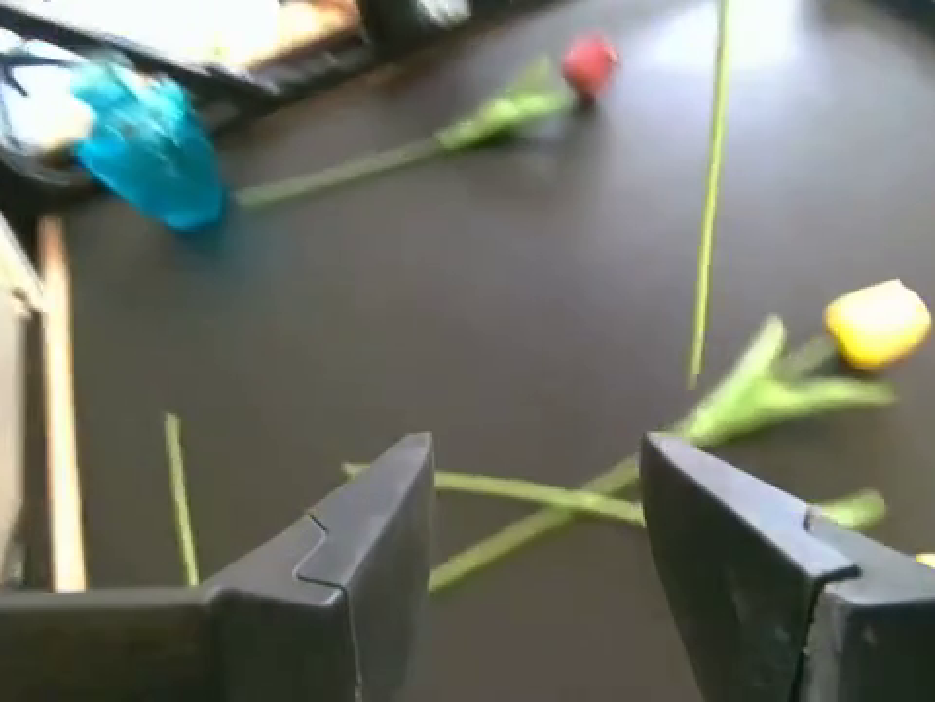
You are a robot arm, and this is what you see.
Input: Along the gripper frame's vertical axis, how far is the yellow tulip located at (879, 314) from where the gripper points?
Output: 45 mm down
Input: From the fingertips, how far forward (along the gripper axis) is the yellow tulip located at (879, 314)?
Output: roughly 229 mm
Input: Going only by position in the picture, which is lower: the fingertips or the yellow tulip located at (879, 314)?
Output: the fingertips
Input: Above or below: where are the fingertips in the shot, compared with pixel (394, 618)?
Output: above
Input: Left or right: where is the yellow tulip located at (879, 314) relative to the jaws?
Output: right
